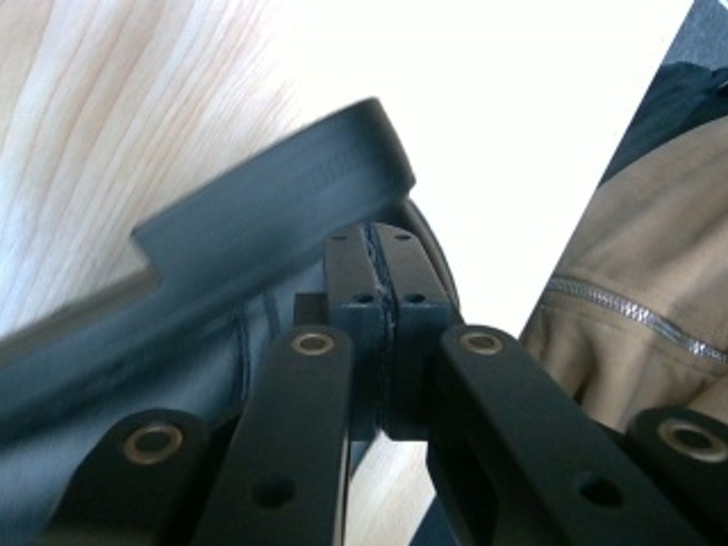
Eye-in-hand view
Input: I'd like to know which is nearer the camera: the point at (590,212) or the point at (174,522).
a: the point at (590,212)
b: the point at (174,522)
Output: b
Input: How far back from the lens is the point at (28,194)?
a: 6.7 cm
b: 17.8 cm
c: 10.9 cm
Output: b
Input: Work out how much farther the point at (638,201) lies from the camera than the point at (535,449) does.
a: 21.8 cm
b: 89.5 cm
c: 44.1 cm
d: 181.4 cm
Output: a
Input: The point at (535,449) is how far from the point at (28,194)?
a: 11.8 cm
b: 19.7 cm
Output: b
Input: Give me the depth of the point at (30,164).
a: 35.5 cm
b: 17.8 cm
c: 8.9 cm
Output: b
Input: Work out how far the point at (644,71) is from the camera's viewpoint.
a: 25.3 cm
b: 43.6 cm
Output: a
